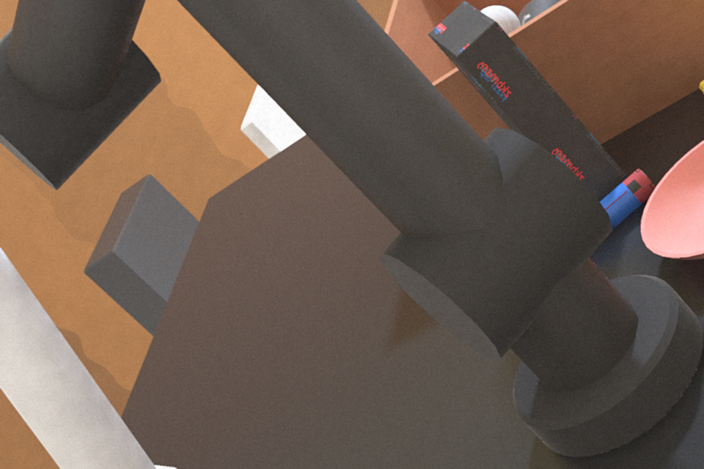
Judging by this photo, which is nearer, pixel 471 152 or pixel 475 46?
pixel 471 152

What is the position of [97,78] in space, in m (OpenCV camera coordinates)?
(-0.160, -0.098, 0.915)

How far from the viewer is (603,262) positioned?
3.415 ft

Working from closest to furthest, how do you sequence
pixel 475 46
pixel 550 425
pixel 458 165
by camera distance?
pixel 458 165
pixel 550 425
pixel 475 46

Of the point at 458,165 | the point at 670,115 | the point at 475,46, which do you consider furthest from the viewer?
the point at 670,115

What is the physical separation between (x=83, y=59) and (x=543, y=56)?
0.395m

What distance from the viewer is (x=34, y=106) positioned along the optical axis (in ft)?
3.060

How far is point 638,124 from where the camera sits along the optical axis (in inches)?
45.24

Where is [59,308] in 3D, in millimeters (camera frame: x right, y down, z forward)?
(-714, 181, 3559)

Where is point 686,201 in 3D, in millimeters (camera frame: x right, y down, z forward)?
(230, -22, 1003)

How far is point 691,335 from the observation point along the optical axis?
88.1 centimetres

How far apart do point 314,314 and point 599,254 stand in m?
0.340

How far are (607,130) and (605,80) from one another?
0.046 m

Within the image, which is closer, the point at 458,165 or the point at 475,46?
the point at 458,165

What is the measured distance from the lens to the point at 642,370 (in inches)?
33.82

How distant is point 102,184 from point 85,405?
269.8cm

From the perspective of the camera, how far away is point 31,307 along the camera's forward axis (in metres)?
0.864

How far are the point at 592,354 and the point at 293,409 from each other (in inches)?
15.50

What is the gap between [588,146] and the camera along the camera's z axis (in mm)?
1062

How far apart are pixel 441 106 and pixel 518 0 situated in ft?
2.087

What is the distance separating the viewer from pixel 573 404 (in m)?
0.881

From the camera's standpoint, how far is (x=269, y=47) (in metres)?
0.781

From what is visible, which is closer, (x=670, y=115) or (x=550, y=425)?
(x=550, y=425)
